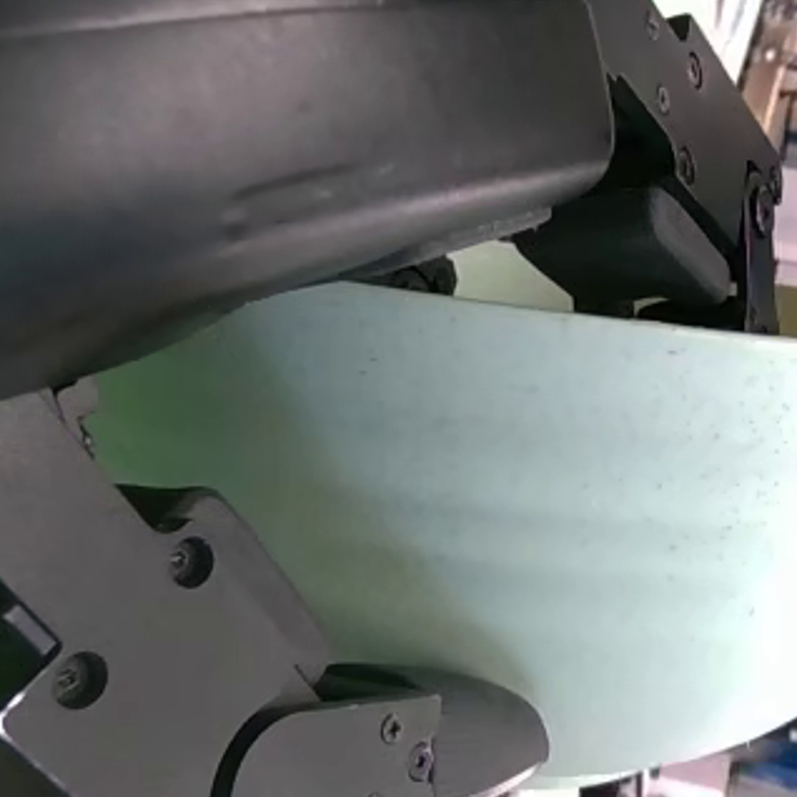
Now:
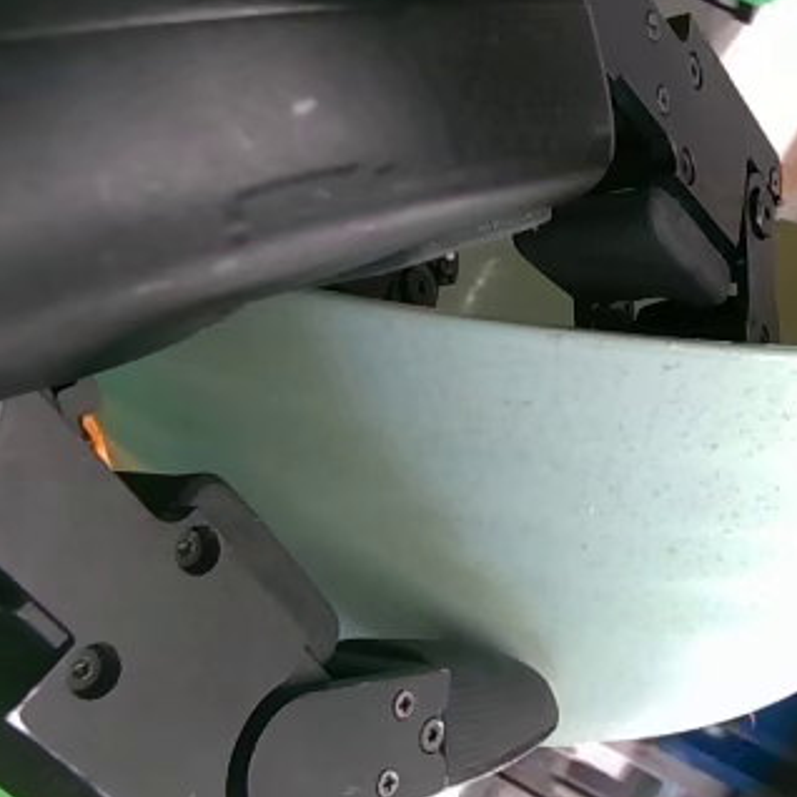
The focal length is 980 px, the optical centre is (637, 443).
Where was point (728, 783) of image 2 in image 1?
out of view
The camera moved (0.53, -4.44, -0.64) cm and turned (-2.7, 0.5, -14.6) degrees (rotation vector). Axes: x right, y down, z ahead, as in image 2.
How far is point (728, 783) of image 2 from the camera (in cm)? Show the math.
In image 1: out of view, so can't triangulate
Estimated depth ~ 655.1 cm
